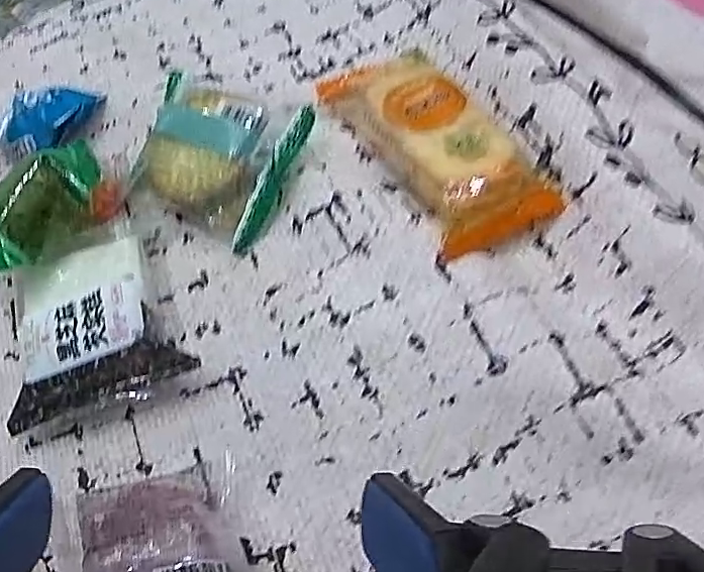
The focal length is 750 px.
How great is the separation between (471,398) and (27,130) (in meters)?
0.242

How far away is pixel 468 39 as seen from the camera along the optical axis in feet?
1.039

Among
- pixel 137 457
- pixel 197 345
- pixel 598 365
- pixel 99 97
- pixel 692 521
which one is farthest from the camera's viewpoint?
pixel 99 97

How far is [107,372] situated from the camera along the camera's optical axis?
0.243m

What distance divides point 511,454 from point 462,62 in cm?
17.4

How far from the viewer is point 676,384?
0.722 feet

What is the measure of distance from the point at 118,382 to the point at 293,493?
0.070m

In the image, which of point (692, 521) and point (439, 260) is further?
point (439, 260)

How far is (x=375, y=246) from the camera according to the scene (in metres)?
0.271

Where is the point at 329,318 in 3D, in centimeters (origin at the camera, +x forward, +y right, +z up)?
(26.4, -0.8, -1.1)

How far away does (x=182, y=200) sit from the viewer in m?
0.289

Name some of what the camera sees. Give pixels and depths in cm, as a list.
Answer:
- purple packet (153, 553): 20.3 cm

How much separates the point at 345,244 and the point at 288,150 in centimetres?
4.3

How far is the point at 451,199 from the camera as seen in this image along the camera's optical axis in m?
0.256

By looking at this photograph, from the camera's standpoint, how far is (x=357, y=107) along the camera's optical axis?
0.990 feet

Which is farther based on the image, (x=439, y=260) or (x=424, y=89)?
(x=424, y=89)

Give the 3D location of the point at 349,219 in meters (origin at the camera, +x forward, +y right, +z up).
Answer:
(0.278, -0.001, 0.024)

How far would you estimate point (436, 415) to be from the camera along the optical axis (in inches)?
9.32
